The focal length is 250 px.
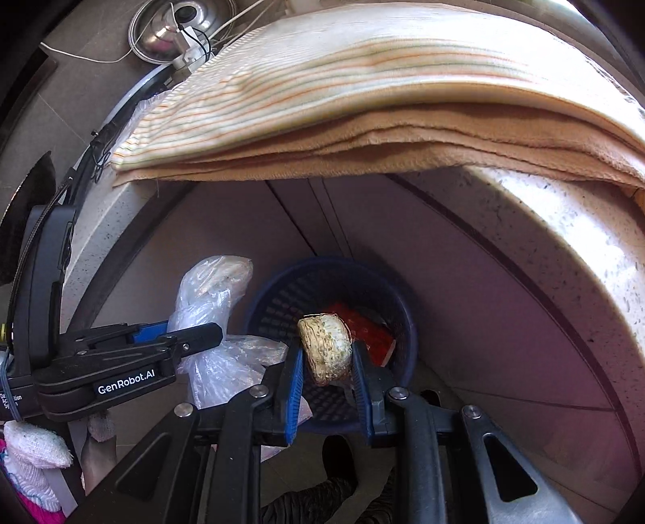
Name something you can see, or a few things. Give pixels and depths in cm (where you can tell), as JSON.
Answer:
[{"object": "steel pot lid", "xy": [169, 28]}, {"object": "bag", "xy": [213, 298], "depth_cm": 17.0}]

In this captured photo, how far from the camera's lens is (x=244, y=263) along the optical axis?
0.182m

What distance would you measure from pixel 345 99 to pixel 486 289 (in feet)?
0.510

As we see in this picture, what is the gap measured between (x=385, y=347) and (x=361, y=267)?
0.687 ft

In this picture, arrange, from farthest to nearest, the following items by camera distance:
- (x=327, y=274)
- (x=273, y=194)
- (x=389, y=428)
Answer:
(x=327, y=274)
(x=273, y=194)
(x=389, y=428)

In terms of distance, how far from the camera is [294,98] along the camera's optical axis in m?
0.109

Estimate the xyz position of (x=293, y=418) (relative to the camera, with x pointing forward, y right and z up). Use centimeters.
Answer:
(7.2, -1.0, -4.6)

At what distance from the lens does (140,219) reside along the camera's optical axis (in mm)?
194

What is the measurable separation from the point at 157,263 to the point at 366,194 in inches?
9.75

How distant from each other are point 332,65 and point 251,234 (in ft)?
0.840

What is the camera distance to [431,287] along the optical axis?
0.802 feet

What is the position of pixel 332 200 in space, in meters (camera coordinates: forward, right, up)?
(0.319, 0.011, 0.104)

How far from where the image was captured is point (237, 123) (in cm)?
12.5

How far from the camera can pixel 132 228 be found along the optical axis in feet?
0.636

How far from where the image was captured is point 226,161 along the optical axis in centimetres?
14.2

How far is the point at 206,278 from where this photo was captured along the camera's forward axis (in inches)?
7.11

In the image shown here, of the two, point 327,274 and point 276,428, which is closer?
point 276,428

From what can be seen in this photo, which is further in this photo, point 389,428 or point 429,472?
point 389,428
